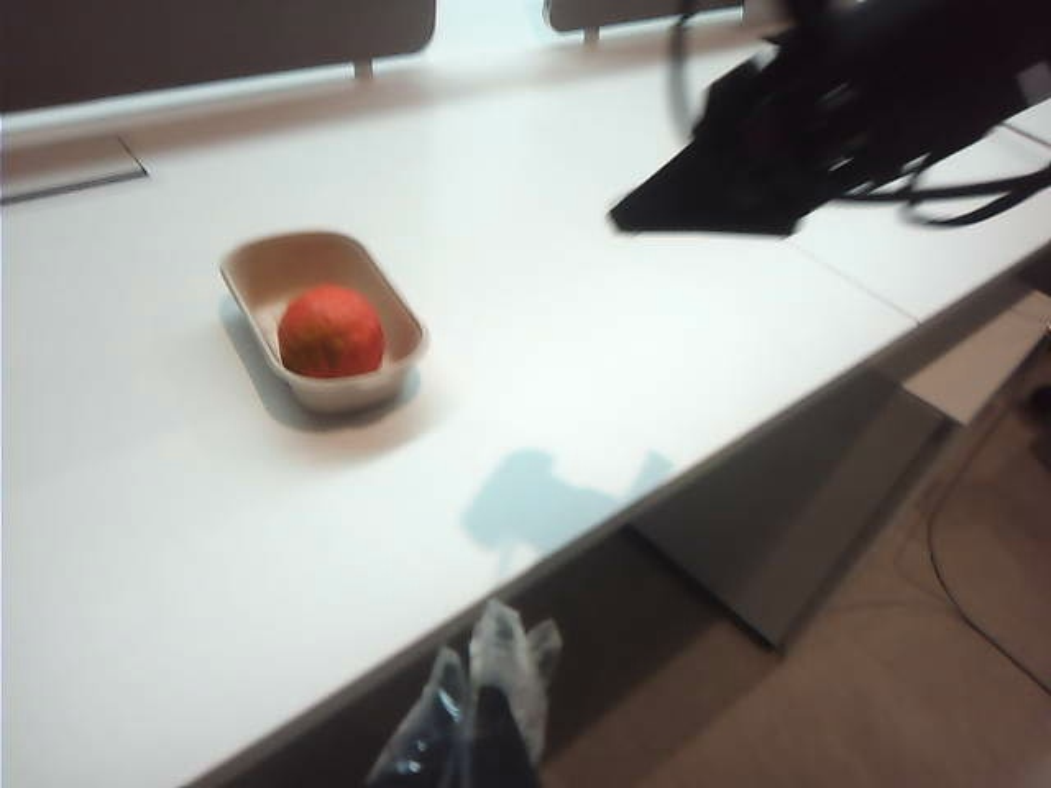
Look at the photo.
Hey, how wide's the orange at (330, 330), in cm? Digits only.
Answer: 7.0
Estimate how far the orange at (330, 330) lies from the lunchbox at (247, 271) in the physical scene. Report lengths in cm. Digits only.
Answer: 13.5
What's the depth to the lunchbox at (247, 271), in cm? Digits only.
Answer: 58.6
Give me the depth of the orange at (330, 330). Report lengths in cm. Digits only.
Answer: 50.0
